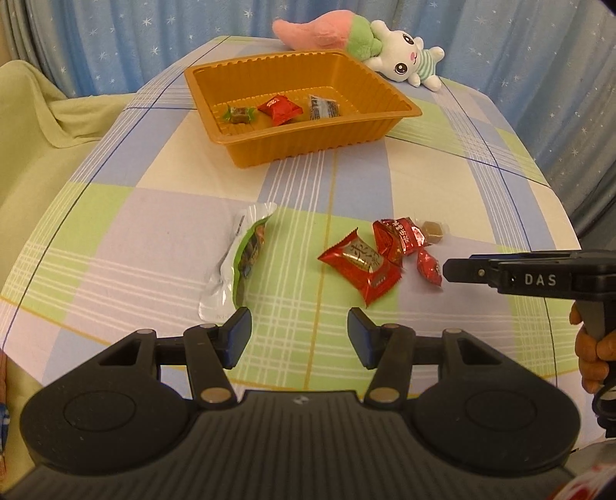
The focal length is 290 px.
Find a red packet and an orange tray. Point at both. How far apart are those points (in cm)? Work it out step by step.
Red packet: at (369, 271), depth ≈ 23.0 cm
Orange tray: at (370, 105), depth ≈ 39.5 cm
Offset across the image ≈ 24.1 cm
Depth offset = 39.5 − 23.0 = 16.5 cm
Distance = √(offset across the image² + depth offset²) = √(24.1² + 16.5²) = 29.2 cm
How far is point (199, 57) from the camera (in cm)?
51.7
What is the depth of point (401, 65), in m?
0.490
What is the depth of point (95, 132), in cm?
81.9
